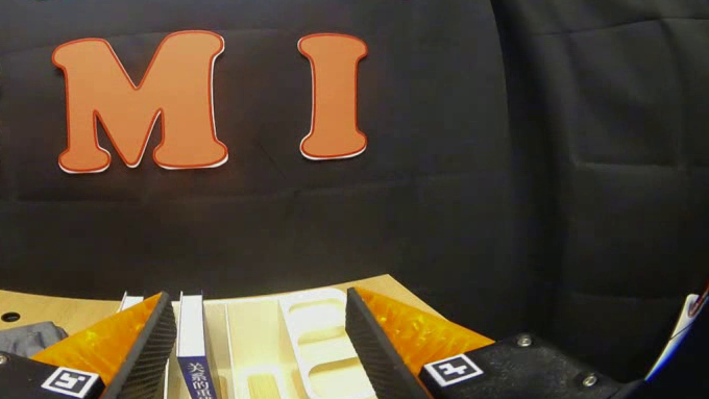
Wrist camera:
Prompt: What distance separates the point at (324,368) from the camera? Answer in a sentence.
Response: Judging by eye, the point at (324,368) is 0.367 metres from the camera.

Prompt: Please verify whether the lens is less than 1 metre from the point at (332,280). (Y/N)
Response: Y

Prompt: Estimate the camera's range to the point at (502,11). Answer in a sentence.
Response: Seen from the camera, the point at (502,11) lies at a depth of 0.687 metres.

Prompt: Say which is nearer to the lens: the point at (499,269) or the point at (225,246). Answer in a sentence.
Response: Of the point at (499,269) and the point at (225,246), nearest the camera position is the point at (225,246).

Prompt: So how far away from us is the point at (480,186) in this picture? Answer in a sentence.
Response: The camera depth at the point at (480,186) is 0.897 metres.

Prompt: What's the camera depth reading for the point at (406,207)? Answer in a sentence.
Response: In camera coordinates, the point at (406,207) has a depth of 0.833 metres.

